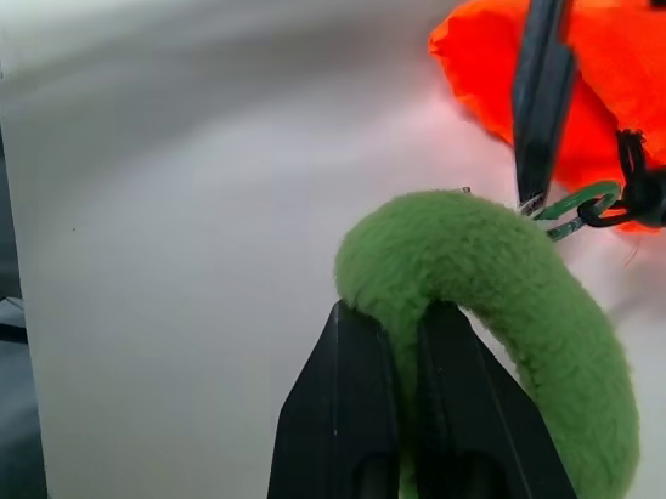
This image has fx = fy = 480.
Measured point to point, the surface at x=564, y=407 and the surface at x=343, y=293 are 4.2 cm apart.
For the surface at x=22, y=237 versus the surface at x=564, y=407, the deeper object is the surface at x=22, y=237.
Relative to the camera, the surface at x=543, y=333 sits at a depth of 7.9 cm.
